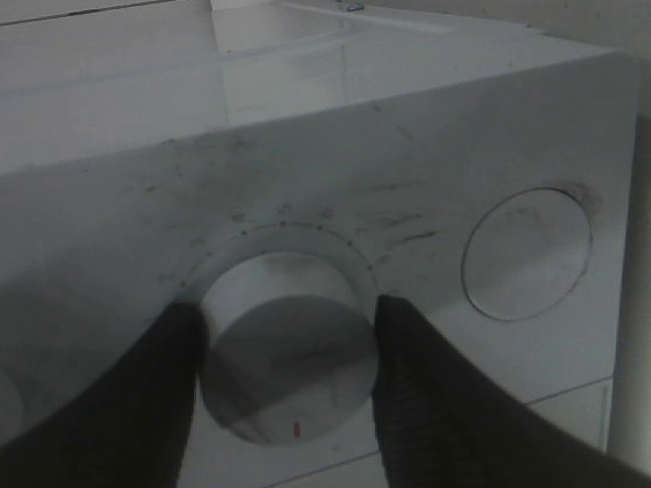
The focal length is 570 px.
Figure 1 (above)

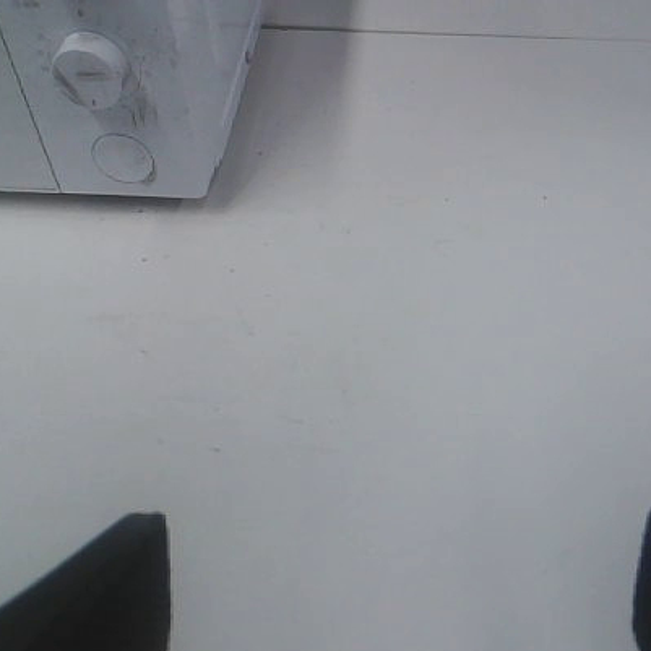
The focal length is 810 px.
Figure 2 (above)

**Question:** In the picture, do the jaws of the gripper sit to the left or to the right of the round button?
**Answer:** Right.

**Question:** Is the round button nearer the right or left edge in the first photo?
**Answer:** Right.

